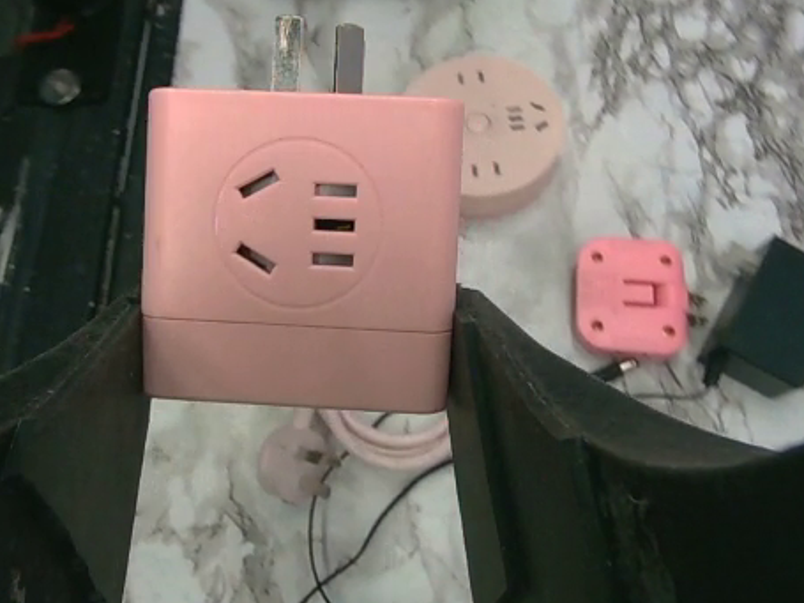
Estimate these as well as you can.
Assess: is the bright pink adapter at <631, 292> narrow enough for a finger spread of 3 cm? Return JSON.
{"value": false}
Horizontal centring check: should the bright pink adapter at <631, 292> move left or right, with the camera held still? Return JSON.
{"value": "left"}
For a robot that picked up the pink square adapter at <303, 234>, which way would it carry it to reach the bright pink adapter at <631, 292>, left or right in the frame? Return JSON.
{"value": "right"}
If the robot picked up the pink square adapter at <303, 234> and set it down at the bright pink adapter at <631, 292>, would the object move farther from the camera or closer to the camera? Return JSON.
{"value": "farther"}
